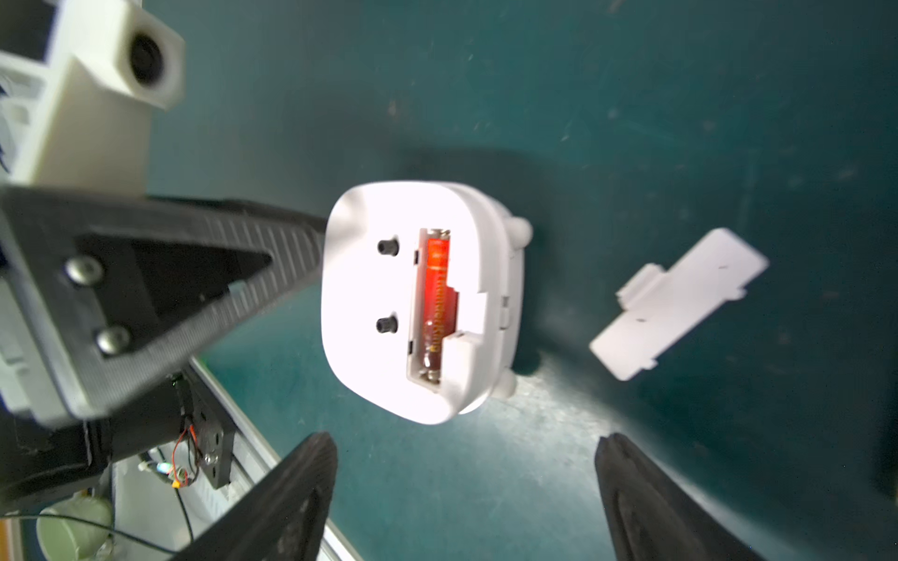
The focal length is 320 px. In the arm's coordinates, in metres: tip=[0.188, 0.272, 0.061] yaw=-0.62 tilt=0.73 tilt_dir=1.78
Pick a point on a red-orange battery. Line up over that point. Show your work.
Red-orange battery: pixel (437, 291)
Spot straight below the gripper: (534, 399)
Offset right in the picture: about -0.024 m
Offset up in the picture: about 0.046 m
Picture right, in the arm's axes = (cos(yaw), sin(yaw)) = (cos(-0.62), sin(-0.62)) = (0.814, -0.581)
Picture up, in the arm's axes = (-sin(yaw), cos(yaw)) = (0.581, 0.814)
Move = offset right * picture right + offset up * picture up = -0.024 * (0.814, -0.581) + 0.046 * (0.581, 0.814) = (0.007, 0.051) m
Goal = tip + move = (0.188, 0.272) + (0.007, 0.051) = (0.195, 0.323) m
Distance to move = sqrt(0.007^2 + 0.051^2) = 0.051 m
Lined up before the move (within 0.02 m)? 0.051 >= 0.02, so no
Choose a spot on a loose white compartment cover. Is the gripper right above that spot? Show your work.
Loose white compartment cover: pixel (675, 305)
Spot straight below the gripper: (534, 399)
Offset right in the picture: about 0.051 m
Offset up in the picture: about 0.042 m
Picture right, in the arm's axes = (cos(yaw), sin(yaw)) = (cos(-0.62), sin(-0.62)) = (0.814, -0.581)
Picture up, in the arm's axes = (-sin(yaw), cos(yaw)) = (0.581, 0.814)
Move = offset right * picture right + offset up * picture up = 0.051 * (0.814, -0.581) + 0.042 * (0.581, 0.814) = (0.066, 0.005) m
Goal = tip + move = (0.188, 0.272) + (0.066, 0.005) = (0.254, 0.277) m
Distance to move = sqrt(0.066^2 + 0.005^2) = 0.066 m
Lined up (within 0.02 m)? 0.066 >= 0.02, so no
